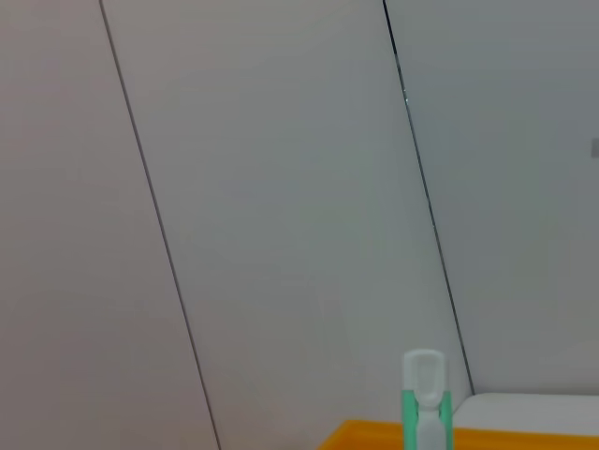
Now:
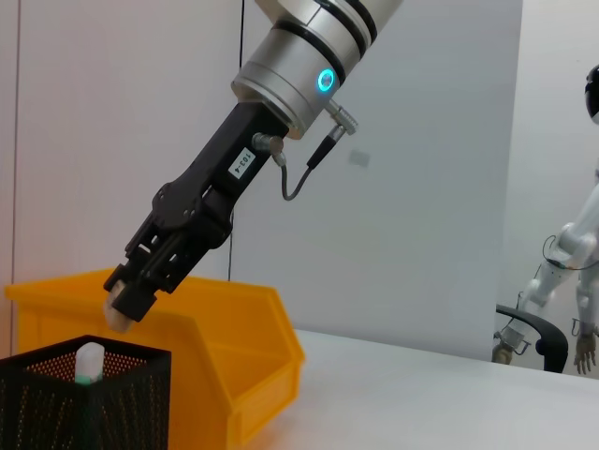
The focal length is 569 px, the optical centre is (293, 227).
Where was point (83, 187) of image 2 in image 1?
[275, 320]
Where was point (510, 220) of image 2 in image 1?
out of view
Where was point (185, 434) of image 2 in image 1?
out of view
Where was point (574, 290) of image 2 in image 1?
out of view
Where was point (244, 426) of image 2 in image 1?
out of view
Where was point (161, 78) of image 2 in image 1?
[320, 138]
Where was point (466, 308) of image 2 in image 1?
out of view
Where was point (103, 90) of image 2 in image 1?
[262, 187]
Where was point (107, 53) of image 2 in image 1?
[253, 140]
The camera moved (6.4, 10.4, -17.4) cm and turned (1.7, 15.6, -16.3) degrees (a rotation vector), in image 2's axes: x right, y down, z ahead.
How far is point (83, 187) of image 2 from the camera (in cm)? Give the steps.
Match in image 1: (275, 320)
Lens distortion: small
With the camera's turn undone = (275, 320) rotated by (-1.7, -15.6, 16.3) degrees = (86, 311)
Parallax in y = 311 − 187 = 124 px
Pixels from centre = 311 − 227 = 84 px
Depth = (focal length × move down − pixels from centre × move ahead) / parallax = (569 × 10.4 − 84 × (-17.4)) / 124 = (5917.6 − (-1461.6)) / 124 = 7379.2 / 124 = 59.5 cm
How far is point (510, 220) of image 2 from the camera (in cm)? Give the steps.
Match in image 1: out of view, so can't triangulate
Estimated depth ≈ 226.2 cm
